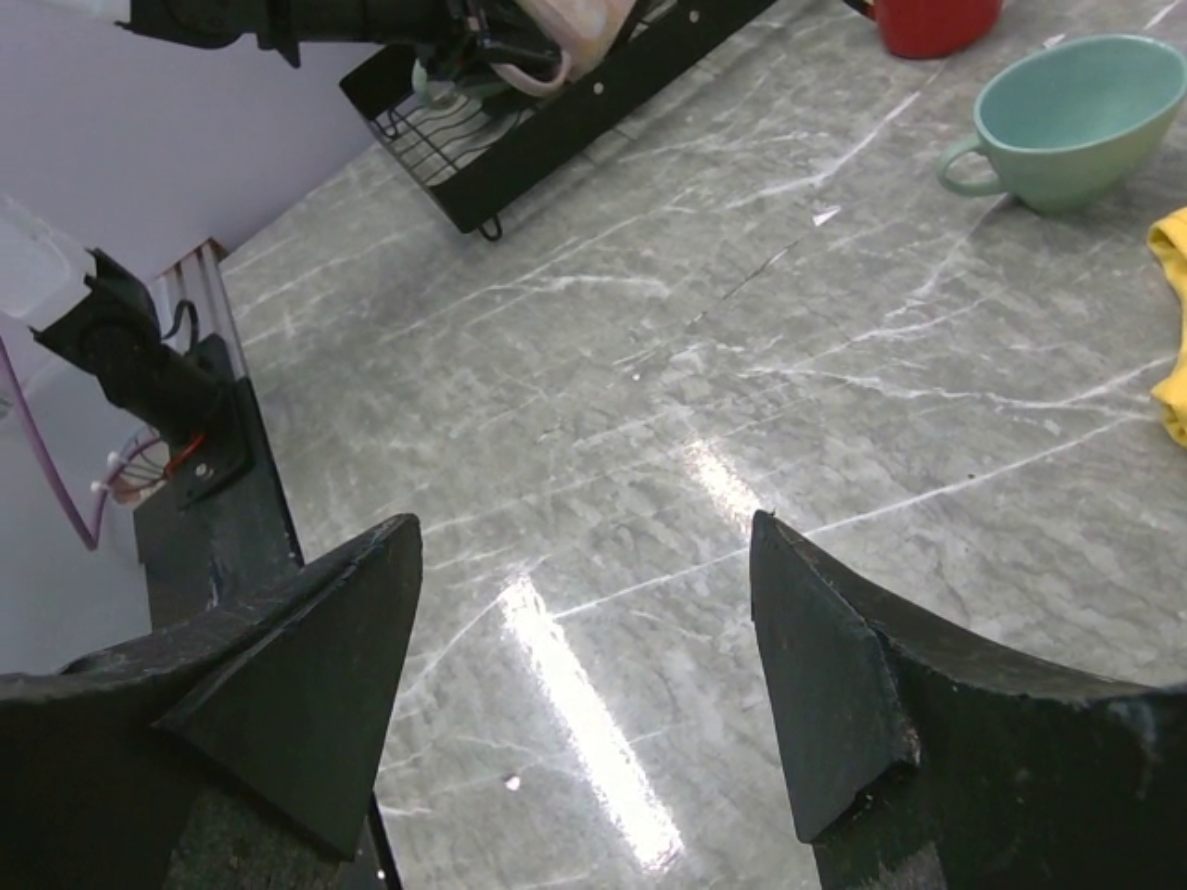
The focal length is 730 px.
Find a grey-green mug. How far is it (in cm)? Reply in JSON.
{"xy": [1078, 112], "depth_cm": 40.5}
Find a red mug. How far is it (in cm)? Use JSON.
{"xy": [924, 38], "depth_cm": 50.5}
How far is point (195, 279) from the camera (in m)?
0.79
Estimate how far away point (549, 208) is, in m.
0.60
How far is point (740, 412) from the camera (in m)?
0.42
